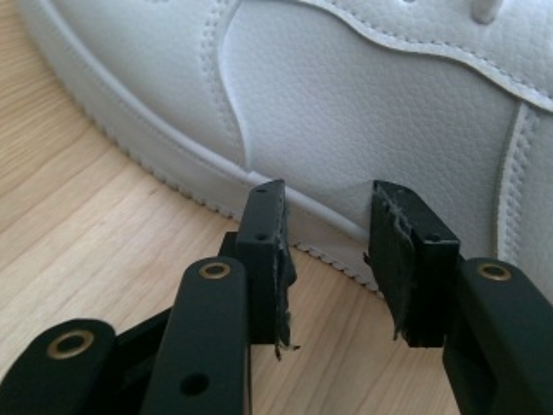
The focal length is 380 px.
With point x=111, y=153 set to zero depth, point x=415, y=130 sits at -0.028 metres.
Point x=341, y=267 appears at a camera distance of 0.135 metres.
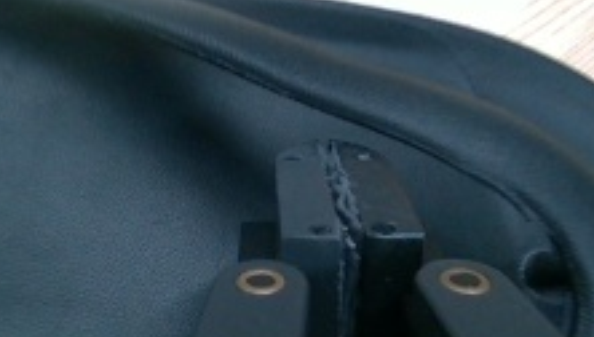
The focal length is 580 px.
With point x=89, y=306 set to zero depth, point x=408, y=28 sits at 0.044 metres.
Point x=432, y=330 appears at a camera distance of 0.072 metres.
